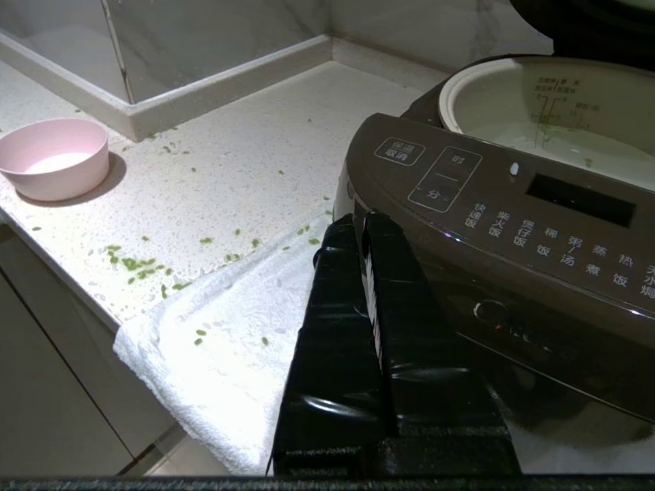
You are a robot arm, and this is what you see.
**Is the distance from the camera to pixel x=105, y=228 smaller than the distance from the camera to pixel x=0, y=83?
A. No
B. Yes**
B

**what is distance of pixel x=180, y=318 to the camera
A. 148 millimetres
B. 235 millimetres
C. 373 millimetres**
C

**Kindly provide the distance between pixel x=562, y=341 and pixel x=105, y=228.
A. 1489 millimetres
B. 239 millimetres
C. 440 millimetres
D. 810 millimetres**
C

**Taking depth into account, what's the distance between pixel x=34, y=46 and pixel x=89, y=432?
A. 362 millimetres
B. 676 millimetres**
B

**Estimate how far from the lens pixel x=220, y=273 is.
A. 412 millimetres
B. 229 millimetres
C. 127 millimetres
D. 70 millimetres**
A

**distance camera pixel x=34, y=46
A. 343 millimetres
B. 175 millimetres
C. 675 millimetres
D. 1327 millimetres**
C

